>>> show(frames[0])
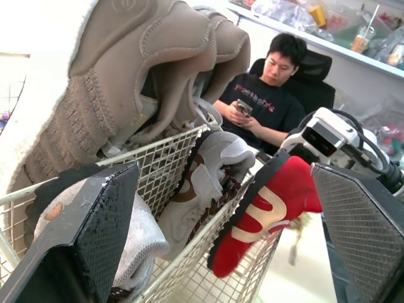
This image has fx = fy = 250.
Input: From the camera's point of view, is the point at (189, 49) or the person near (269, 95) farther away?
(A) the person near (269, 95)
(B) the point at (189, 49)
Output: A
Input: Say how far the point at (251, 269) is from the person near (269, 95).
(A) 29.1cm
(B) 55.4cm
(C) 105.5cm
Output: C
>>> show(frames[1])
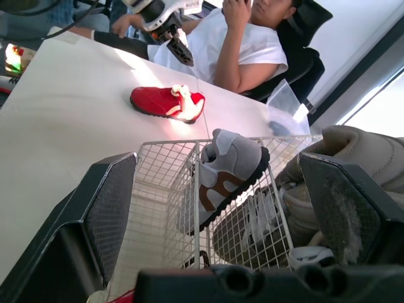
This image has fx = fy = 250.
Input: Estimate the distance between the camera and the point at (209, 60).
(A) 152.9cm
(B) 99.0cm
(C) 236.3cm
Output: B
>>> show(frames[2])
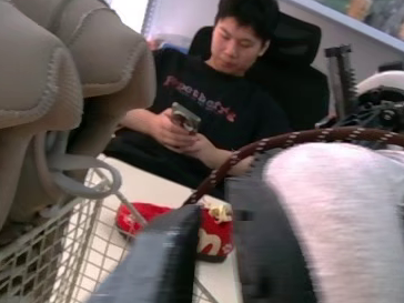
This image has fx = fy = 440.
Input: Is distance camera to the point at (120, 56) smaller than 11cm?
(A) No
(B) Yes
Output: A
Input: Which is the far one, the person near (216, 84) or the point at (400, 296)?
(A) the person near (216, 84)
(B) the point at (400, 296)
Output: A
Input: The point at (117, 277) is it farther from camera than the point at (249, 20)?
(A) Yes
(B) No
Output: B
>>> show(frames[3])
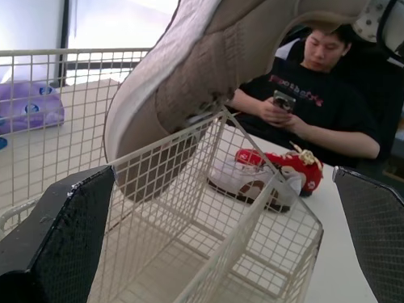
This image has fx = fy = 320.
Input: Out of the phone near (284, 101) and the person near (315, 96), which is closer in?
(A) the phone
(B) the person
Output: A
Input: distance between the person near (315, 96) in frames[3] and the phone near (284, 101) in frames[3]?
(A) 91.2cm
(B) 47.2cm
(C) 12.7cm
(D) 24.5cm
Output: D
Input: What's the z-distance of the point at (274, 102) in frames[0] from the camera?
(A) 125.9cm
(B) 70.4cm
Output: A
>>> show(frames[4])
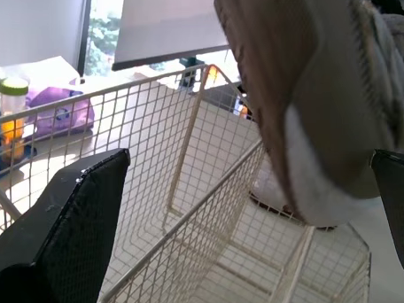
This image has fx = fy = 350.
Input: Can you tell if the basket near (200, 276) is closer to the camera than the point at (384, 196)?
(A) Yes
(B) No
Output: B
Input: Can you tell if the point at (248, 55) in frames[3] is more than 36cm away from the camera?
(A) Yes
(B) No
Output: B
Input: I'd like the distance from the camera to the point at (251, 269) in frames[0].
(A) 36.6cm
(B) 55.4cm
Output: A
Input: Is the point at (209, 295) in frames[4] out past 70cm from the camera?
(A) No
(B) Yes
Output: A
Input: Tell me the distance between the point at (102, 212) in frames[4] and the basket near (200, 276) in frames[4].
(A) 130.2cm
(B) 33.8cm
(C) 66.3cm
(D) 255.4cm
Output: B
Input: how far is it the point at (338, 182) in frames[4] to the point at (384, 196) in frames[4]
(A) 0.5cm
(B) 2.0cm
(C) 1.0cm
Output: B
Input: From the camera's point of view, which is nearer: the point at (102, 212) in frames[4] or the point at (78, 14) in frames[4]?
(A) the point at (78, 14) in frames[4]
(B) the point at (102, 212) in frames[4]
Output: B
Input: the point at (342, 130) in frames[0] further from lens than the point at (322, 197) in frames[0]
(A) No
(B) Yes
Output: B
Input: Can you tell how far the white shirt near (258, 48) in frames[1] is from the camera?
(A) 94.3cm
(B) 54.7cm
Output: A
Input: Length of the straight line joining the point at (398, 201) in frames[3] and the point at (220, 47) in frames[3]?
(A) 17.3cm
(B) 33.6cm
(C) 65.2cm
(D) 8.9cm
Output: A
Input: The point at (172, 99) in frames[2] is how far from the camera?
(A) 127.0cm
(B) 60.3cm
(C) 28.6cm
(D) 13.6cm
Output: A
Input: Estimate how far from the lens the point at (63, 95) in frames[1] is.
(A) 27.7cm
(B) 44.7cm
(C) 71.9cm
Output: B
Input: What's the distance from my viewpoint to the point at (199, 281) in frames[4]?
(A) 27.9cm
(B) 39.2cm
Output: B
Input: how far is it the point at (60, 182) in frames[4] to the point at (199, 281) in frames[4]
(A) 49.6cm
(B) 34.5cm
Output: B
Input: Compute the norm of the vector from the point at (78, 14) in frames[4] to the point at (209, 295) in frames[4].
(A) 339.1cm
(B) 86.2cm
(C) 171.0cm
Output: B
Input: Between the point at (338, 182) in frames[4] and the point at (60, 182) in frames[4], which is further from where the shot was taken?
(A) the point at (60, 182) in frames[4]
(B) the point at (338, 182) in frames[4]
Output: B
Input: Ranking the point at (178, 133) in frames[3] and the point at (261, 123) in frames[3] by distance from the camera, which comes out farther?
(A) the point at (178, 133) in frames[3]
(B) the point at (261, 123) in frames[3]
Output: B
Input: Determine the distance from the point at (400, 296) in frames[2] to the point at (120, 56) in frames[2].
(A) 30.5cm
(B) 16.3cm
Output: B
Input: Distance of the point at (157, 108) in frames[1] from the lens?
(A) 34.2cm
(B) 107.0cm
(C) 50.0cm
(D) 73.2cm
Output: C
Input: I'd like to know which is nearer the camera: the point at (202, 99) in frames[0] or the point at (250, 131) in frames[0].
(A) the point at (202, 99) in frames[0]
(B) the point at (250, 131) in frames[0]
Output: A
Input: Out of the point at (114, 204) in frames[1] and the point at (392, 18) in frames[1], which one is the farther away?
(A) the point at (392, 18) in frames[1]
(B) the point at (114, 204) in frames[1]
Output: A
